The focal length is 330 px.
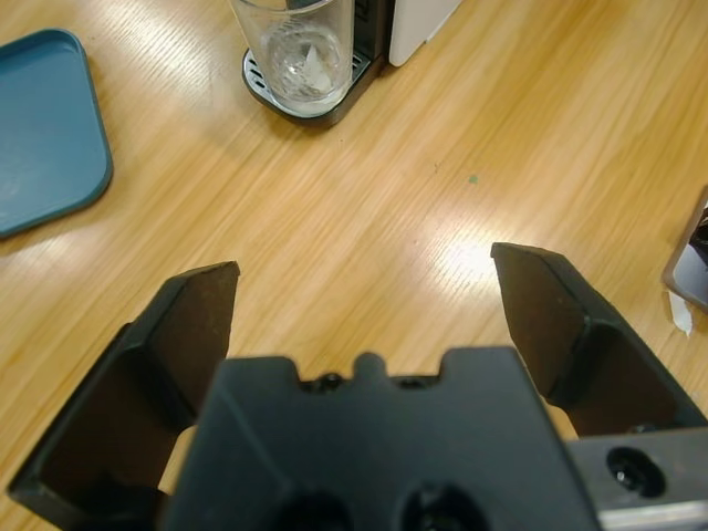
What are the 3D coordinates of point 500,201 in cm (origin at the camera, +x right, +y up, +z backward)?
(11.3, 6.9, -26.6)

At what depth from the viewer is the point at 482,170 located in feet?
0.88

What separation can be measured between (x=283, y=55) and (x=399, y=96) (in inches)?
4.63

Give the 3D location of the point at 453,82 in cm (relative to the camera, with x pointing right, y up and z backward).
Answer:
(7.8, 17.5, -28.0)

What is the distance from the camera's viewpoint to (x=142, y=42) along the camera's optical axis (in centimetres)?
27.8

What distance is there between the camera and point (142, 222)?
25.5 cm

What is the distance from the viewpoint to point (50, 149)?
0.851 ft

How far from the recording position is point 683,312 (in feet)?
0.84

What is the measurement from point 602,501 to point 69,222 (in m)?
0.34

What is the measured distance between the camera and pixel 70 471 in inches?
2.18

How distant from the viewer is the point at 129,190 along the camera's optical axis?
259mm

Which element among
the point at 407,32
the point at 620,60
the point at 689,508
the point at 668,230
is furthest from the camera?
the point at 620,60

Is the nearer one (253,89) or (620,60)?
(253,89)

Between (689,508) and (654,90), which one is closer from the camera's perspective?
(689,508)

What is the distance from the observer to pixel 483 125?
27.5cm

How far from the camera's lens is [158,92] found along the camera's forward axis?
0.890ft

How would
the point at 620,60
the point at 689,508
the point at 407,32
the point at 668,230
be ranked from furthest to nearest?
the point at 620,60, the point at 668,230, the point at 407,32, the point at 689,508

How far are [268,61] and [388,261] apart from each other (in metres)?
0.15

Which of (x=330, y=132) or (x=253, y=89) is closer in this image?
(x=253, y=89)

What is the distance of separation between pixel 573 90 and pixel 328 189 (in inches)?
9.11

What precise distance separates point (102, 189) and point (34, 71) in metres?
0.14

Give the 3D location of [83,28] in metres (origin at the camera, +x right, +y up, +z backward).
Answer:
(-0.247, 0.230, -0.278)

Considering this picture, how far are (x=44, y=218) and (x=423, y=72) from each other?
1.062ft
